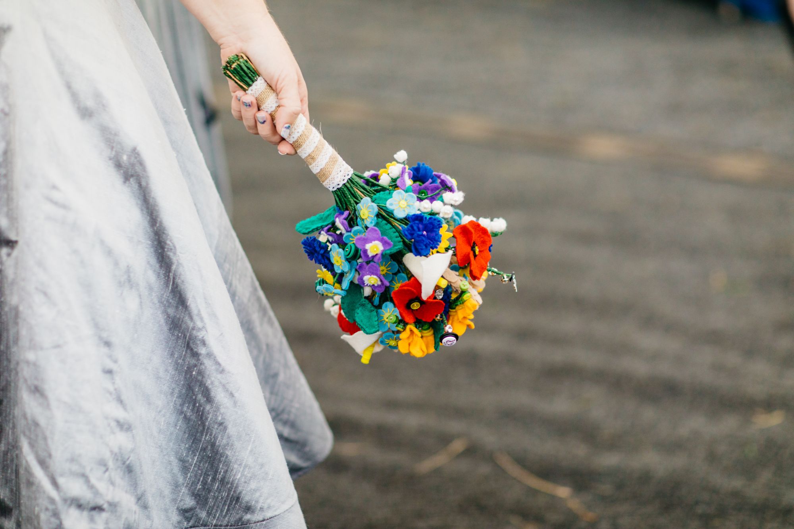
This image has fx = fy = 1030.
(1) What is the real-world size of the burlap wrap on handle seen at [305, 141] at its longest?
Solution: About 11.9 centimeters.
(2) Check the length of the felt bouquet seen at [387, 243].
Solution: About 31.6 centimeters.
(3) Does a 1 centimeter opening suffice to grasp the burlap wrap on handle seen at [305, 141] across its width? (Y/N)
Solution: N.
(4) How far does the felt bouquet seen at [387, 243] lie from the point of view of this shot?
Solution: About 88.1 centimeters.
